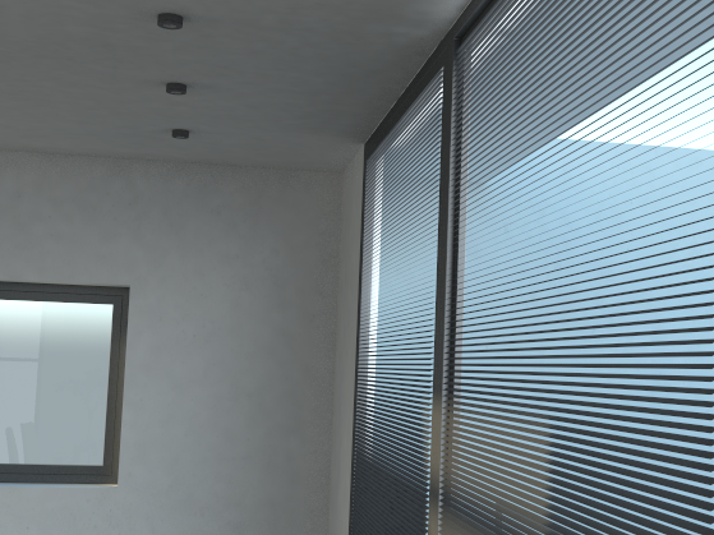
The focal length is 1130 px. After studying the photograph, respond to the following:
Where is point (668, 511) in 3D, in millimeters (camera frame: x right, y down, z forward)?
(486, 380, 1748)

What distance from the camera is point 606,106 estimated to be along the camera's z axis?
2228 mm

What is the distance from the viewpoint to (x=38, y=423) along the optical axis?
640 centimetres

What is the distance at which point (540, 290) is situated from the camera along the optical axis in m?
2.52

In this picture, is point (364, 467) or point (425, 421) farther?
point (364, 467)

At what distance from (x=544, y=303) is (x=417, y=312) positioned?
4.60 ft

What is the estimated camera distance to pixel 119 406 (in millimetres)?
6444

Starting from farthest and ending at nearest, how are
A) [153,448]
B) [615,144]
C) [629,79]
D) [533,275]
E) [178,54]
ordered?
[153,448], [178,54], [533,275], [615,144], [629,79]

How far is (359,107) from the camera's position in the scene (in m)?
4.86

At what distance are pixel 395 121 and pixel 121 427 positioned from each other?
257 cm

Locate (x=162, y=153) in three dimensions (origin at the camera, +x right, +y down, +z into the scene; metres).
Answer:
(-1.04, -0.61, 6.16)

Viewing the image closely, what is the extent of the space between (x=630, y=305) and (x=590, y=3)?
0.70 meters

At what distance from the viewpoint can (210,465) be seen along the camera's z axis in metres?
6.29

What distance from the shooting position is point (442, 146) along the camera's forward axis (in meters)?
3.69

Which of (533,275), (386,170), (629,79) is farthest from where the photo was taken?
(386,170)

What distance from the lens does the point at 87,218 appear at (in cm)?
631

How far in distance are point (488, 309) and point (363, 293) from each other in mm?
2546

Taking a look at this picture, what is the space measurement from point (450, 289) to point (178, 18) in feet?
4.05

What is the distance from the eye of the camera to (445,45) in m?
3.73

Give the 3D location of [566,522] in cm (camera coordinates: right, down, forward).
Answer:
(42, 51, 226)

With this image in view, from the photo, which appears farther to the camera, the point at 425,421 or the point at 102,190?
the point at 102,190

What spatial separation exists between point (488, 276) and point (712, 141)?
55.2 inches

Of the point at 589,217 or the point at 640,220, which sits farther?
the point at 589,217
